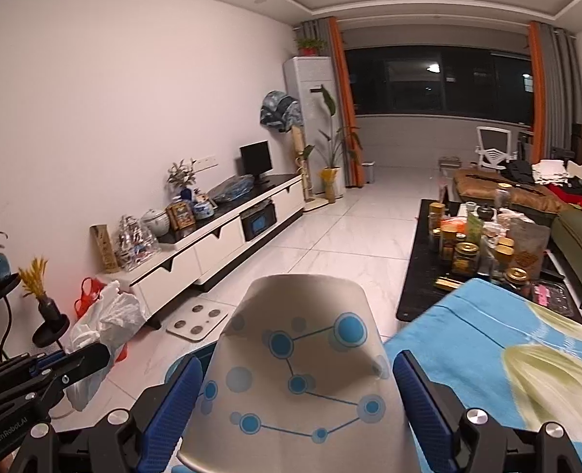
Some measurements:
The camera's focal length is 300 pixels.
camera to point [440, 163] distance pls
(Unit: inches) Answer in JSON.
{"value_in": 167.7}
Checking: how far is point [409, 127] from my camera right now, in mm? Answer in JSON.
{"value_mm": 4291}
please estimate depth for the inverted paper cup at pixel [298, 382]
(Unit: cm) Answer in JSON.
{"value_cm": 9.3}
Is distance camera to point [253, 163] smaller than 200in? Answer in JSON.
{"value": true}
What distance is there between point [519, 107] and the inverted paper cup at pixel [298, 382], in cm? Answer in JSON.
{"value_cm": 508.4}
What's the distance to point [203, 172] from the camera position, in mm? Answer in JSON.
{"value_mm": 2351}
